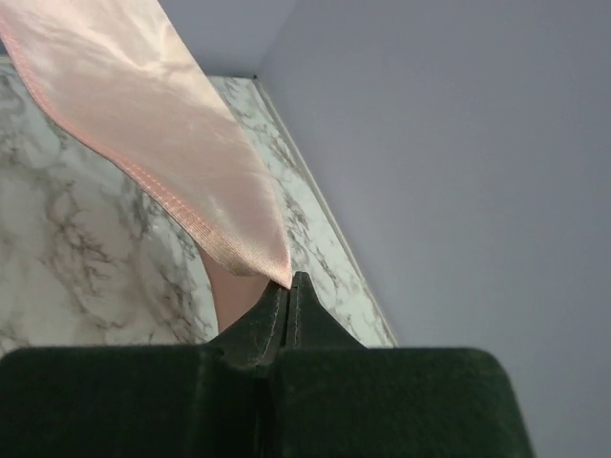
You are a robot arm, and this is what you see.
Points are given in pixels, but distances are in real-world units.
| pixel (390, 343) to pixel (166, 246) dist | 50.9 centimetres |
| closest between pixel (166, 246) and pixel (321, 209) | pixel (166, 246) |
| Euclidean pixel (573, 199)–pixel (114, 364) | 65.9 centimetres |
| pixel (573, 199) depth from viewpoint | 54.7 centimetres |
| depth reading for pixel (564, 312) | 58.2 centimetres |
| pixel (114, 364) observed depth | 3.3 centimetres |
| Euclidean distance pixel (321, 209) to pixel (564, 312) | 51.8 centimetres |
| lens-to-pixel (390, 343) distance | 81.7 centimetres |
